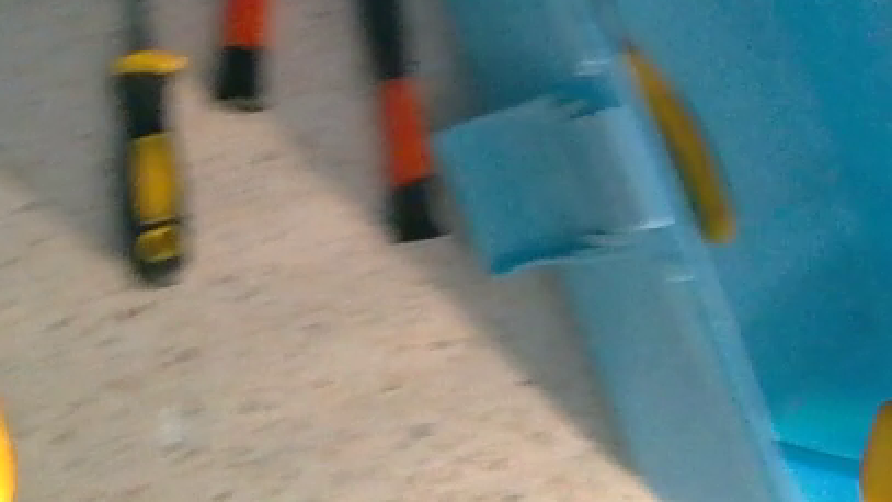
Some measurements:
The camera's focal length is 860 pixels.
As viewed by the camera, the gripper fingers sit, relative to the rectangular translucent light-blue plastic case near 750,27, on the left.
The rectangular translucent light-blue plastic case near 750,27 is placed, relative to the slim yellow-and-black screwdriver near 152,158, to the right in this shot.
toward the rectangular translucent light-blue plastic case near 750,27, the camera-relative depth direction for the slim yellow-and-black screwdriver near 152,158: farther
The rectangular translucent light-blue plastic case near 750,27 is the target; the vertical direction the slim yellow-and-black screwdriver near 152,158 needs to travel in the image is up.
